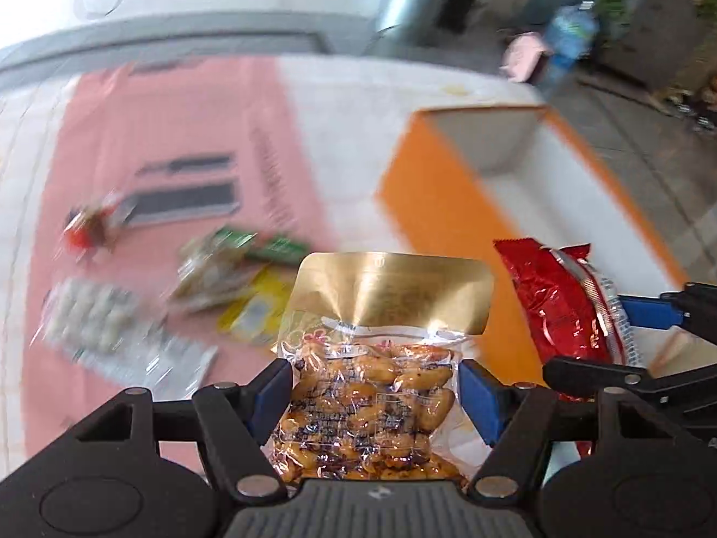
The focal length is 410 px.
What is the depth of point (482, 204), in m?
0.307
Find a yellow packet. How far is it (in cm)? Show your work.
Location: (251, 319)
Endpoints: (240, 341), (279, 273)
Size in the image = sqrt((279 - 240)^2 + (341 - 273)^2) = 78 px
Real size ≈ 6.4 cm
Depth = focal length * real size / size in the image = 410 * 6.4 / 78 = 33.6 cm
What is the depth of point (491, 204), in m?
0.299
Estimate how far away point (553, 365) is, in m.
0.175
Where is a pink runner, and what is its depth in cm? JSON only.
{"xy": [127, 120], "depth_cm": 38.6}
